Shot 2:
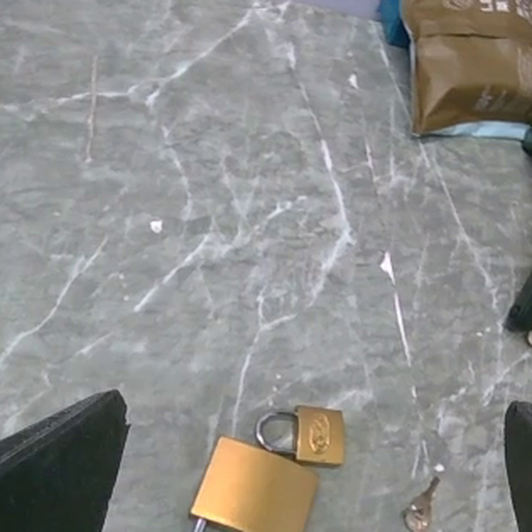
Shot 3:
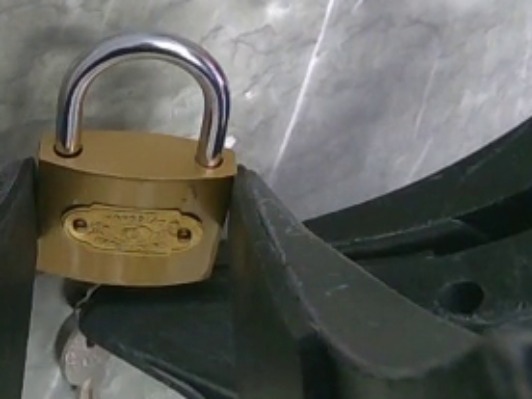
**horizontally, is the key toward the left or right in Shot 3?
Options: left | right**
left

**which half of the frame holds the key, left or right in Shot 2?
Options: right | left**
right

